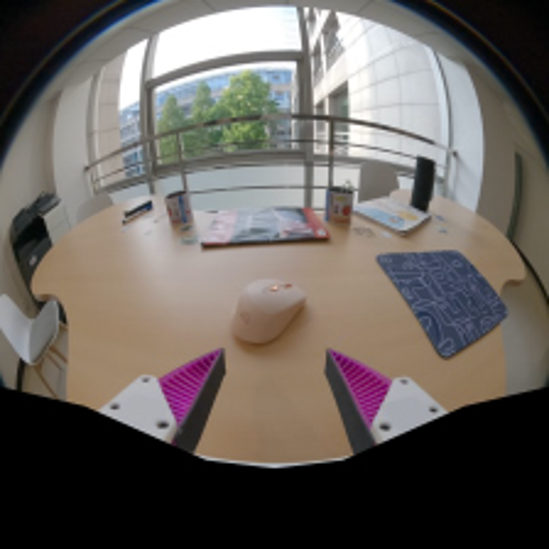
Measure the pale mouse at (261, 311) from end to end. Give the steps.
Physical size ≈ 9.0 cm
Edges: (242, 336), (285, 282)
Size in pixels = √((285 - 242)² + (336 - 282)²) = 69 px
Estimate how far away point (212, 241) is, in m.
0.45
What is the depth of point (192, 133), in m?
1.49
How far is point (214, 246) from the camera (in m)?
0.45
